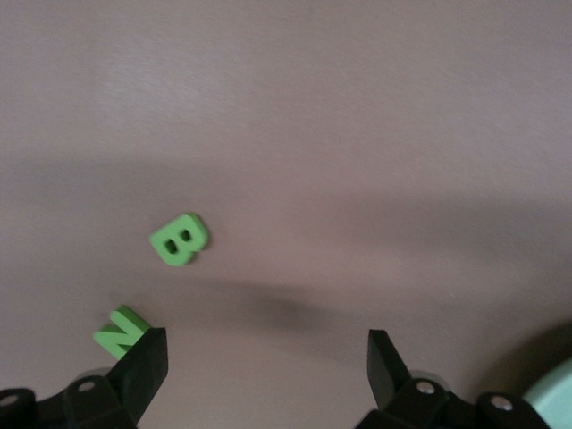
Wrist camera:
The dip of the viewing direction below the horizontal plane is 78°.
